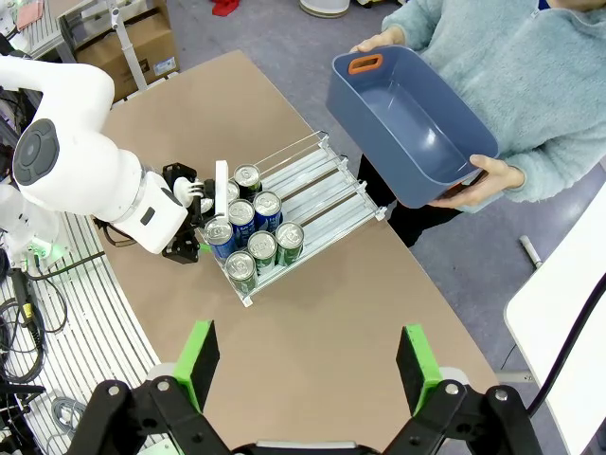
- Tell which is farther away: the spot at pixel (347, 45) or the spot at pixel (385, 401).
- the spot at pixel (347, 45)
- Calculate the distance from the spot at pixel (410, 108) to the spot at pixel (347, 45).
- 192.1 centimeters
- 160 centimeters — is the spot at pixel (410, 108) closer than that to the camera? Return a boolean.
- true
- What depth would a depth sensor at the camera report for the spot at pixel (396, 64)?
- 60.7 centimeters
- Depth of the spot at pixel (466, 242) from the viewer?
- 182.1 centimeters
